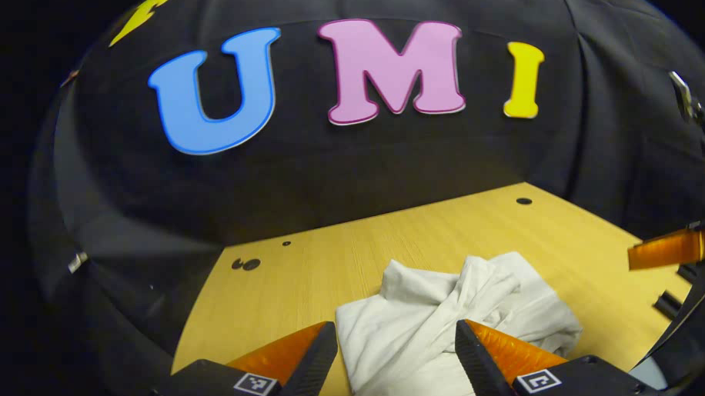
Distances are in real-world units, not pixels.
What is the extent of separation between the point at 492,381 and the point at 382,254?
16.84 inches

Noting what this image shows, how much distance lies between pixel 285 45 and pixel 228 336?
63.8 cm

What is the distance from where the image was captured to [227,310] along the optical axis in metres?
0.39

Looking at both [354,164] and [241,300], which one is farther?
[354,164]

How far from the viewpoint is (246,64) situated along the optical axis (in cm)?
41.5

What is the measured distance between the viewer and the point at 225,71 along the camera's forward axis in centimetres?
41.2

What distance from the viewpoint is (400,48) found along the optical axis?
44.4 centimetres

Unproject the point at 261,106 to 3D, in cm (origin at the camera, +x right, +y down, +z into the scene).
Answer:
(-20.2, -22.2, 47.2)

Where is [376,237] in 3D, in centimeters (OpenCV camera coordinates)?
(5.5, 10.3, 55.8)

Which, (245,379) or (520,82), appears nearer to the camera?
(245,379)

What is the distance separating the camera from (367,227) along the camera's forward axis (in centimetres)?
61.2

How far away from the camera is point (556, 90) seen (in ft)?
1.65

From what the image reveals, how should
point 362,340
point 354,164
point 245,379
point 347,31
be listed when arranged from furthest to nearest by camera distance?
point 354,164 → point 347,31 → point 362,340 → point 245,379

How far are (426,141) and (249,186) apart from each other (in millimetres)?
451

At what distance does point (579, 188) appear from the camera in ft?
2.06

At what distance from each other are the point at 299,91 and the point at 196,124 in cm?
24.7

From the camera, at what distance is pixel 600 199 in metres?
0.56

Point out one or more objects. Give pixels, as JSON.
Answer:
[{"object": "white trousers", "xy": [432, 326]}, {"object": "pale wooden bench", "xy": [440, 234]}]
